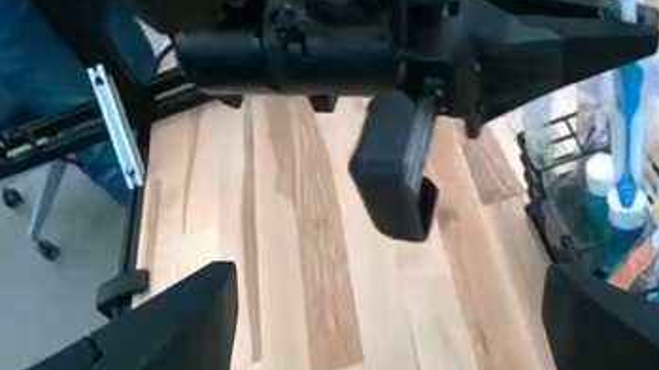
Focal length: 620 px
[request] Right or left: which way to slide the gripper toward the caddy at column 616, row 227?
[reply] right
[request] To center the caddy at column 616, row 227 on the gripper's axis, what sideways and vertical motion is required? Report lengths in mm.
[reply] 176 right and 113 down
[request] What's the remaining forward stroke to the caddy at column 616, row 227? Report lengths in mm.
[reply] 272
